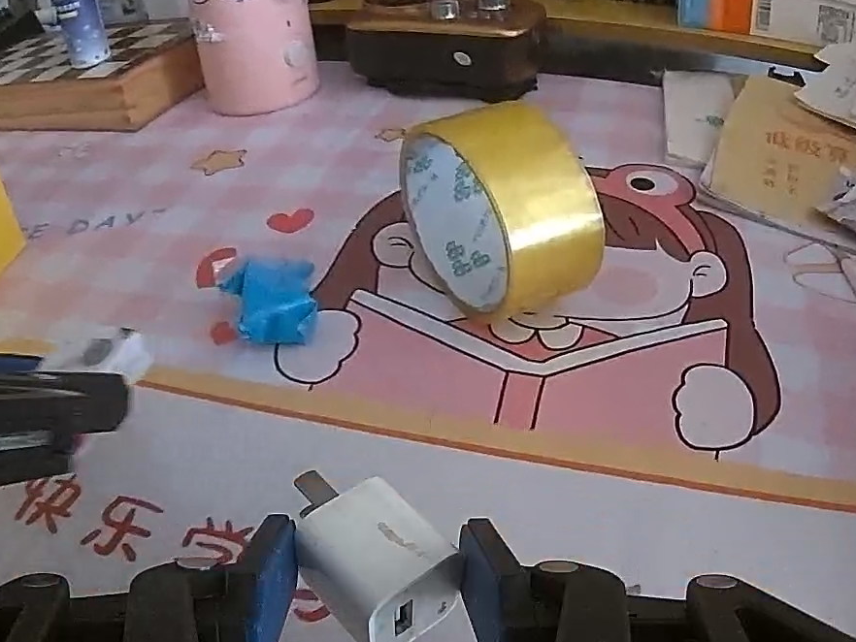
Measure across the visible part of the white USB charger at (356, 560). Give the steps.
Actual size ~ 2.4 cm
Edges: (318, 595), (413, 509)
Size in pixels = sqrt((413 - 318)**2 + (595 - 509)**2) = 128 px
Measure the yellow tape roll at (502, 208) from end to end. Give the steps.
Actual size ~ 8.0 cm
Edges: (474, 108), (530, 311)
Size in pixels = sqrt((530 - 474)**2 + (311 - 108)**2) = 211 px
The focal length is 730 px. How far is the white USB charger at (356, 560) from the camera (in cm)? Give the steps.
Depth = focal length * actual size / size in pixels = 730 * 2.4 / 128 = 13.7 cm
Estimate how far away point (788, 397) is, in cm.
24.6
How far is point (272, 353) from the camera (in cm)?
29.9
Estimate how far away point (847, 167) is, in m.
0.348
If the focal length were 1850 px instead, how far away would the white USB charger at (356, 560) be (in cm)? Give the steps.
Depth = focal length * actual size / size in pixels = 1850 * 2.4 / 128 = 34.7 cm
